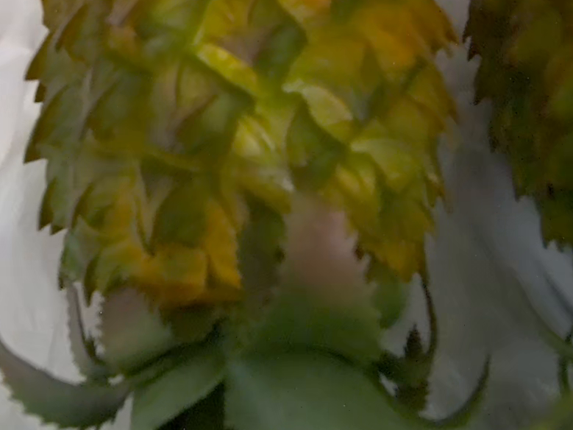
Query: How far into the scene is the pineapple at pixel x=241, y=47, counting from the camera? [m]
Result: 0.069 m
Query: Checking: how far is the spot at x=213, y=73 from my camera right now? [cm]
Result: 6.9 cm
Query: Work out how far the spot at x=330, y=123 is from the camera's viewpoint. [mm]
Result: 71 mm
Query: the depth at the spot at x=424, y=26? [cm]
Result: 7.7 cm
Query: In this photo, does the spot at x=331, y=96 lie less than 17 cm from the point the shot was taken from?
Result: yes
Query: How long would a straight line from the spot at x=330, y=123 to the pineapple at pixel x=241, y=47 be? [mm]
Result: 16 mm
